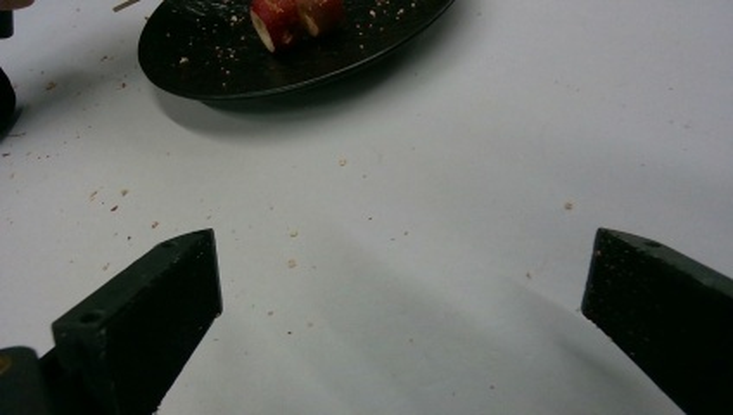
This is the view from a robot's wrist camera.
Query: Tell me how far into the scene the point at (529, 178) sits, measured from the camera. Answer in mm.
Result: Approximately 143 millimetres
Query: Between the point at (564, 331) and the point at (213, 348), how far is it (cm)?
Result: Approximately 11.4 centimetres
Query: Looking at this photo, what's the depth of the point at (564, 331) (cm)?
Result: Approximately 11.0 centimetres
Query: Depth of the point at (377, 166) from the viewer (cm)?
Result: Approximately 16.3 centimetres
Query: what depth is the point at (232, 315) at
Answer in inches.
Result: Approximately 5.4 inches
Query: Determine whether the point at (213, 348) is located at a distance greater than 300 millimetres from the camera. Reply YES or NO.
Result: NO
